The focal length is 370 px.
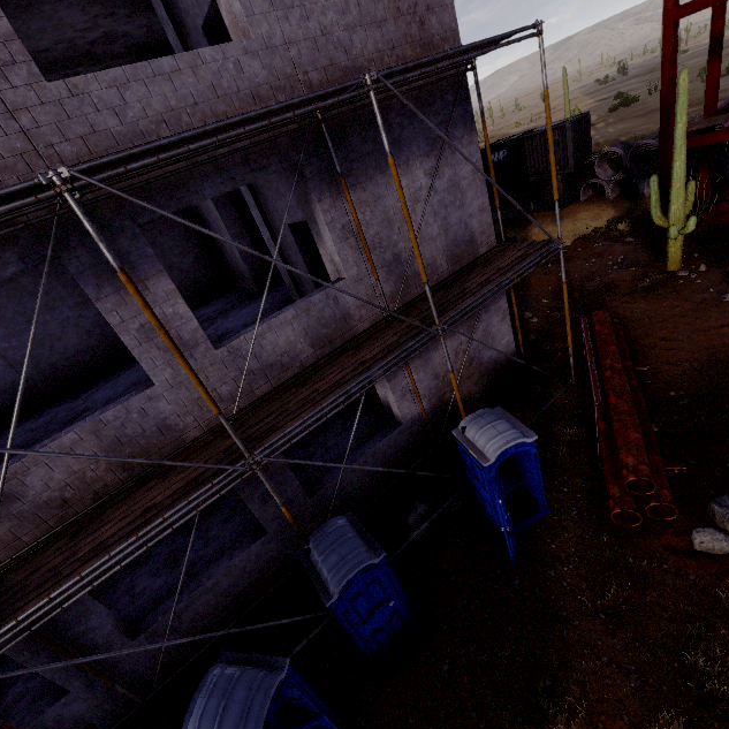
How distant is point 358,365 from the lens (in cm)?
670

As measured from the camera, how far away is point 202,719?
179 inches

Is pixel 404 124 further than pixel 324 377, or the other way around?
pixel 404 124

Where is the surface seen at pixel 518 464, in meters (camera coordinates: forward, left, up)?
(7.93, -3.33, -2.16)

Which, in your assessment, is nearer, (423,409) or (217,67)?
(217,67)

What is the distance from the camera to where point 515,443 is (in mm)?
6642

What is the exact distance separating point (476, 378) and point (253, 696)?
843 cm

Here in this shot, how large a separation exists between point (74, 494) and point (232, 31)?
8.45m

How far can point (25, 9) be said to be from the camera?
24.8 ft

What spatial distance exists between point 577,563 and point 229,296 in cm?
1474

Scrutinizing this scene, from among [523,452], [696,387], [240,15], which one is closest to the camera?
[240,15]

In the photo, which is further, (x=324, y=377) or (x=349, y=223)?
(x=349, y=223)

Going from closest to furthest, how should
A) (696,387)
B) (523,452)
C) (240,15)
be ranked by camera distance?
(240,15), (523,452), (696,387)

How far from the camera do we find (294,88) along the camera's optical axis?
20.4ft

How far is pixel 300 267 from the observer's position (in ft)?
33.7

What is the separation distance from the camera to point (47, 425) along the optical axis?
9.61m

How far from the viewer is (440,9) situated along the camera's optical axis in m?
7.35

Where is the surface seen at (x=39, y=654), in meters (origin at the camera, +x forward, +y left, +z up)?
(6.03, 5.33, -4.76)

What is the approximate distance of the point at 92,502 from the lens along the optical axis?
5.96 m

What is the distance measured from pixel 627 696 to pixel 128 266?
9.43m

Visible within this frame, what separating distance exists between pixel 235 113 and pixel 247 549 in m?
8.08

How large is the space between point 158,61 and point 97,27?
21.7 feet

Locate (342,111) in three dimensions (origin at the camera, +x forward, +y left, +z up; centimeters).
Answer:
(674, 40, 462)
